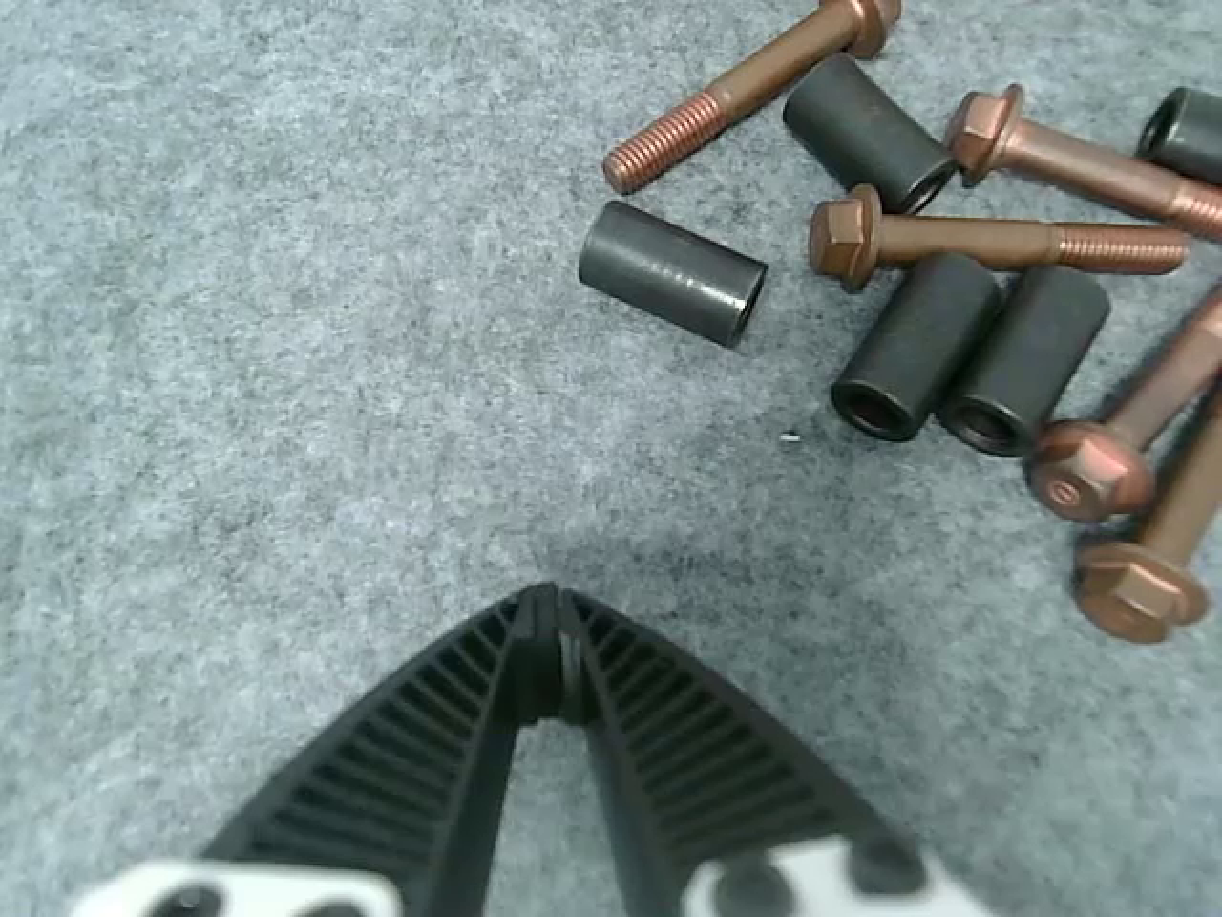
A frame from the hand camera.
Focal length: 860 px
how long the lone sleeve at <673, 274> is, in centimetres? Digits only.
3.5
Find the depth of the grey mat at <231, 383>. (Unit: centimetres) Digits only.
17.5
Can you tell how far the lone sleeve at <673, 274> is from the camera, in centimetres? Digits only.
16.4
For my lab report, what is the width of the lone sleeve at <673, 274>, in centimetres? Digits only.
1.7
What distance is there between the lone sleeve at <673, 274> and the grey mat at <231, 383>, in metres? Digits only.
0.091
